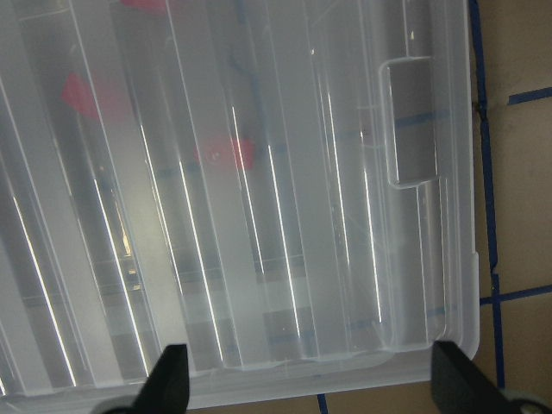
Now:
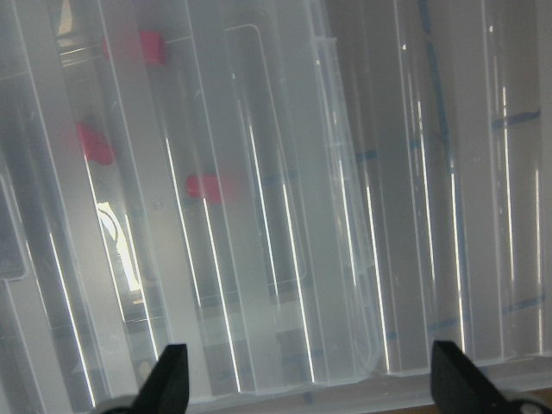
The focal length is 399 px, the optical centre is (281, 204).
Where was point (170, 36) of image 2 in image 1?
out of view
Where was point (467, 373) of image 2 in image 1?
on the gripper
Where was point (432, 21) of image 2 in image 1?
out of view
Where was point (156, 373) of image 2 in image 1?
on the gripper
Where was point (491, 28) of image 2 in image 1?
out of view
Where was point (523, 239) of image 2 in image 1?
out of view
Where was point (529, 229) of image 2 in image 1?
out of view
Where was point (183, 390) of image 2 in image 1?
on the gripper
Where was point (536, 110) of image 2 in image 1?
out of view
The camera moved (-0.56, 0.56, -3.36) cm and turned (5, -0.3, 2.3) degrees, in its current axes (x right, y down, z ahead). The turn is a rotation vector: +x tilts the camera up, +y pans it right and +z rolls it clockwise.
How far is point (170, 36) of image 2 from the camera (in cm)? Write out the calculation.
Same point in image 1: out of view, so can't triangulate
Estimated depth ≈ 35.1 cm
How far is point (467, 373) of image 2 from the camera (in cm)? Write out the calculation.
Same point in image 1: it moves with the camera, so can't triangulate
Estimated depth ≈ 12.0 cm
